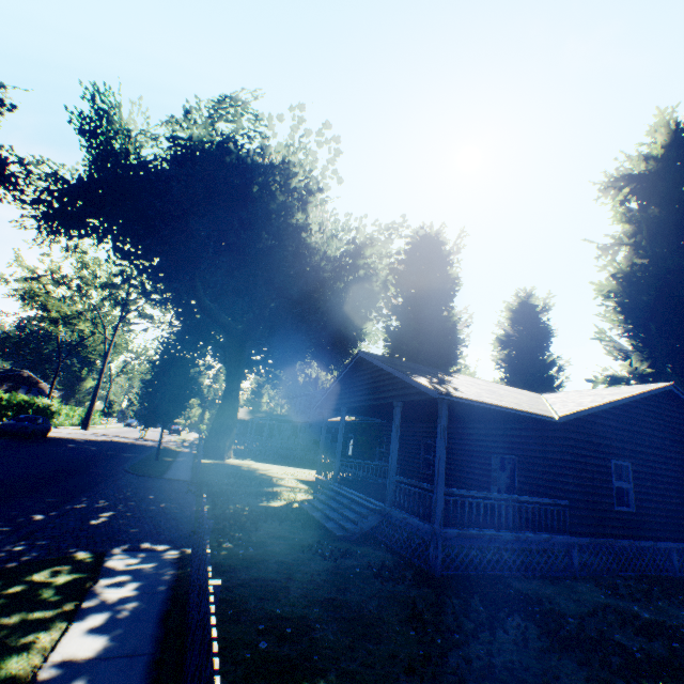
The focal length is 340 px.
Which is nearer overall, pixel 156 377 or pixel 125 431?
pixel 156 377

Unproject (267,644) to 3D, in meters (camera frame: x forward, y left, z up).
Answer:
(4.85, 1.05, -4.29)

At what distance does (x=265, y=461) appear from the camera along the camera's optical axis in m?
34.7

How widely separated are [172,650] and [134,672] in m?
0.52

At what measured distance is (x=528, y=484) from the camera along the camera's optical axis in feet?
39.8

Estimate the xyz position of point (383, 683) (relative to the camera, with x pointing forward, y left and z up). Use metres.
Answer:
(4.39, -0.53, -4.38)

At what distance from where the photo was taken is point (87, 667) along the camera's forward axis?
3.82 metres

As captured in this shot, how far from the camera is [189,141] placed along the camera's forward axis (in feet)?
91.9

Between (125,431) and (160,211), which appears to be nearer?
(160,211)

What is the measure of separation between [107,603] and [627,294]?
24.9 metres

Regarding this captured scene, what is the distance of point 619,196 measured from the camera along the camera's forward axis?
78.6ft

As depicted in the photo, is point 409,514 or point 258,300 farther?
point 258,300

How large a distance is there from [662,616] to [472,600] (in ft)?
15.7

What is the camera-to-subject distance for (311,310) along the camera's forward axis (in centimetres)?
2795

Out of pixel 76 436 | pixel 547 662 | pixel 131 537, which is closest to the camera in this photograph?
pixel 547 662

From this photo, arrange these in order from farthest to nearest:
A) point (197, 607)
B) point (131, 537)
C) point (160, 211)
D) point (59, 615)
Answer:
point (160, 211)
point (131, 537)
point (59, 615)
point (197, 607)

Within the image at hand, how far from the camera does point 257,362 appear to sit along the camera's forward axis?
125 feet

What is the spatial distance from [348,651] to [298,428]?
136 ft

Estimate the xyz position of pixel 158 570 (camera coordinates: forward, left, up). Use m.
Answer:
(6.48, 3.48, -4.33)

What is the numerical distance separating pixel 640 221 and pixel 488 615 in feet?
79.9

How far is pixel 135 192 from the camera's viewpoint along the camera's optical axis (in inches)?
1031

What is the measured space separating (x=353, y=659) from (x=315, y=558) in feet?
13.3

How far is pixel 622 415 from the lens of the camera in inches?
493
